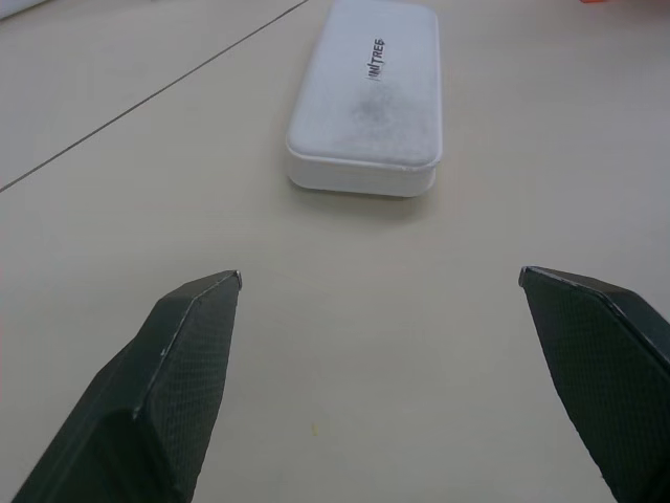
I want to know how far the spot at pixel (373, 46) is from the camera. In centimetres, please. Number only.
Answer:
21.2
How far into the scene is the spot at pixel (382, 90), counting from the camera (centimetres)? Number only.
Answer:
19.1
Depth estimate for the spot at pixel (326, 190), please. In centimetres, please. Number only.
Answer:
19.2
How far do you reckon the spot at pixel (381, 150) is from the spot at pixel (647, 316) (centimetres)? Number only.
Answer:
12.0
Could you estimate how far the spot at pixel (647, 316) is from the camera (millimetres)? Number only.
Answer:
68
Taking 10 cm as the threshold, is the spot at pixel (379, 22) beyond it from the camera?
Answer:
Yes.
